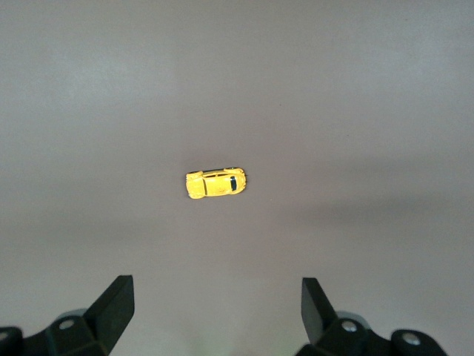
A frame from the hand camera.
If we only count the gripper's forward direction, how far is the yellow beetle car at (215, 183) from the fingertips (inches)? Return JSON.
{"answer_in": 13}
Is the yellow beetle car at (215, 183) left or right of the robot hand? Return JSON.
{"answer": "left"}
